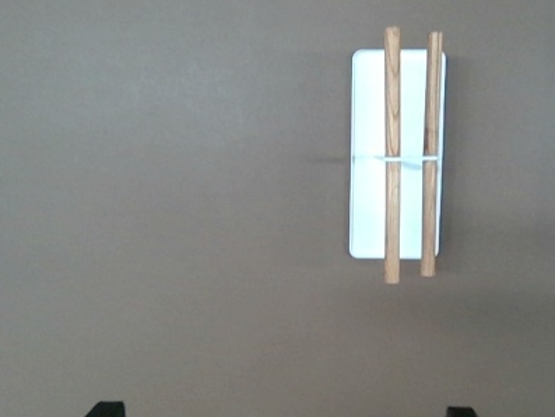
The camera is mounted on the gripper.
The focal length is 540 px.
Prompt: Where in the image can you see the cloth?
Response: not in view

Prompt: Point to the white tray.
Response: column 368, row 143

